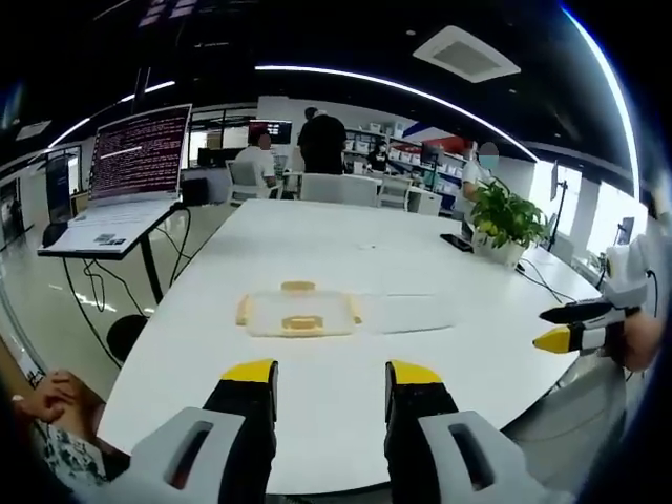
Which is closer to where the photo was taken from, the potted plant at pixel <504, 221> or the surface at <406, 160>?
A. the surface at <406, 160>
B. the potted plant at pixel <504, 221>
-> B
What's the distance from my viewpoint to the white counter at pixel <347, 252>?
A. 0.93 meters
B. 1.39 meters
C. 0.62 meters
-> C
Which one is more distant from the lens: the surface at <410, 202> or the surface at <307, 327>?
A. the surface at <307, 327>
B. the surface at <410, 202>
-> B
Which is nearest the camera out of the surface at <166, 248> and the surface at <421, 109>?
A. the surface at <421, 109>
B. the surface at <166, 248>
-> B
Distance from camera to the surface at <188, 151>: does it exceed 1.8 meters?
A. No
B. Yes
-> B
